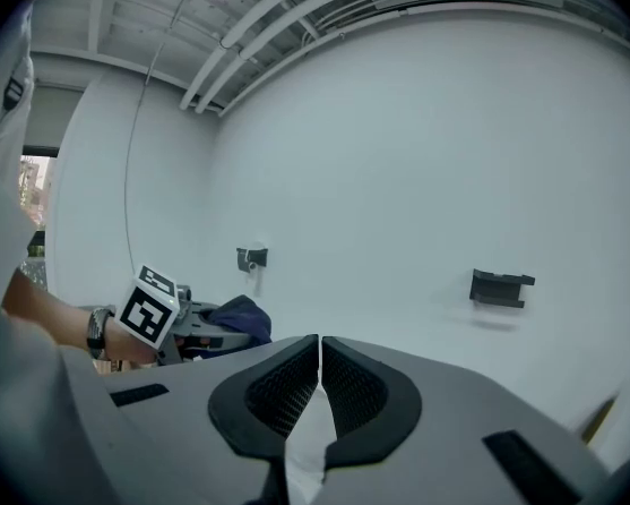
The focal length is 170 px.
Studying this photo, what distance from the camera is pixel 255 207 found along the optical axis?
3.428ft

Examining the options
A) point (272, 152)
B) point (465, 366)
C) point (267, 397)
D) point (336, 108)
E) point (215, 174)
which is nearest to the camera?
point (267, 397)

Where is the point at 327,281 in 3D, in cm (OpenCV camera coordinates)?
(5.3, 12.4, 72.6)

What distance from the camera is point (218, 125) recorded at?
5.200 feet

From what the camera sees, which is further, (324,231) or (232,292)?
(232,292)

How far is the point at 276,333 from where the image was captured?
91.5cm

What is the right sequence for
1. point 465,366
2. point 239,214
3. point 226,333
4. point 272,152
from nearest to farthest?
point 226,333 < point 465,366 < point 272,152 < point 239,214

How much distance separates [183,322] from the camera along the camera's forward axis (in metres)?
0.19

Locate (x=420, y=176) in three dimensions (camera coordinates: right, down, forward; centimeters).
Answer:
(36.7, -26.9, 51.2)

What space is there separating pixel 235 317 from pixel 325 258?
0.53m

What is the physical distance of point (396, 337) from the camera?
1.796 feet

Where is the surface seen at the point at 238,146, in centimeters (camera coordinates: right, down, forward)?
(-64.9, -88.4, 124.1)

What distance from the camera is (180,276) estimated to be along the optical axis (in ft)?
4.65

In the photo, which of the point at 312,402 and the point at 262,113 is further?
the point at 262,113

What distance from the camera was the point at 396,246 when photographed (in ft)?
1.85

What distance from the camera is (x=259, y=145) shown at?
1.06m

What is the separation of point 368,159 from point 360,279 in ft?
1.58

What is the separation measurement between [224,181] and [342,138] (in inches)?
44.02

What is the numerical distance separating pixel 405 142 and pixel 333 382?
2.448 ft

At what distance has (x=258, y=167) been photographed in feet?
3.44

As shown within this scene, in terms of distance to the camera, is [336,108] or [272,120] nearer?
[336,108]

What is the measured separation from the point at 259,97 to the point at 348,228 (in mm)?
1436

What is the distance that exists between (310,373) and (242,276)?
1.13m
